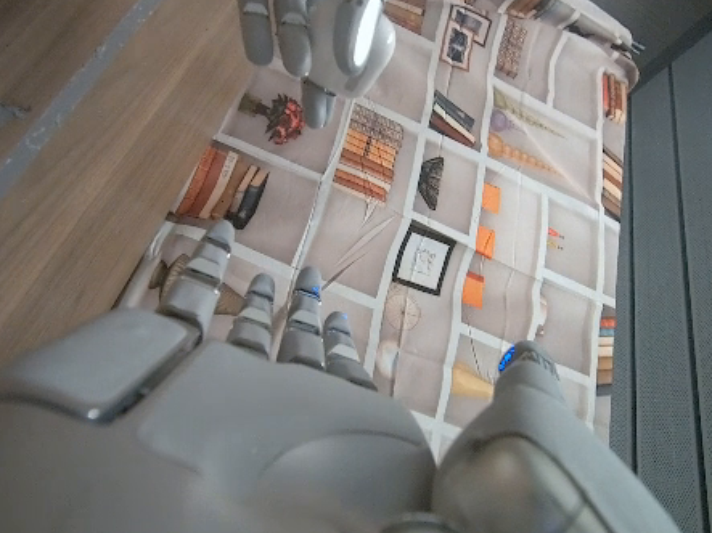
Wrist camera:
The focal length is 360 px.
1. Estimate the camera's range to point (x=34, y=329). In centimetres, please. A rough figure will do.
The camera is 32 centimetres from point (x=34, y=329).
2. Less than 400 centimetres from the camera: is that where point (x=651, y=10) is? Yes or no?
yes
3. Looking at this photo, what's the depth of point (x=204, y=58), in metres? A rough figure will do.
It's roughly 0.45 metres from the lens.
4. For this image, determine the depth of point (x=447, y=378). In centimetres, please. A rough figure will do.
Around 59 centimetres.
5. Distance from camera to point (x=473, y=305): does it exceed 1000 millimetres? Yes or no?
no
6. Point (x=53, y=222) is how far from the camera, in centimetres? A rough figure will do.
29 centimetres.
